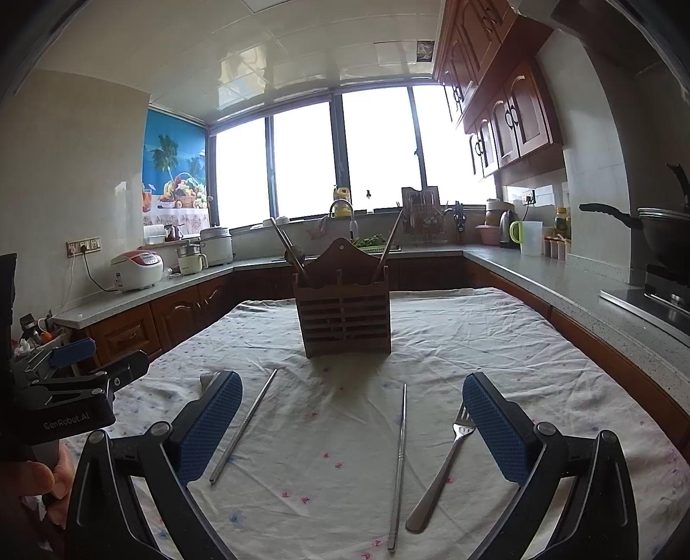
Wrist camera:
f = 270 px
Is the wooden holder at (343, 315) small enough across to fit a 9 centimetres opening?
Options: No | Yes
No
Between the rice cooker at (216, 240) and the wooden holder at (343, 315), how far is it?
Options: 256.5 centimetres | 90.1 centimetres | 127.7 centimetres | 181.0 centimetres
181.0 centimetres
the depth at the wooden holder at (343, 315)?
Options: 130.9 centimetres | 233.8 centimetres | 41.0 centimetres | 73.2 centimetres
41.0 centimetres
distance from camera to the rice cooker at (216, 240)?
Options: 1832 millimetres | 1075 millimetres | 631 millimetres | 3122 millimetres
1832 millimetres
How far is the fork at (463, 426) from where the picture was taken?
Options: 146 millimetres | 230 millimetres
230 millimetres
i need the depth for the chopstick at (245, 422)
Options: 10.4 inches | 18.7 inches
10.4 inches
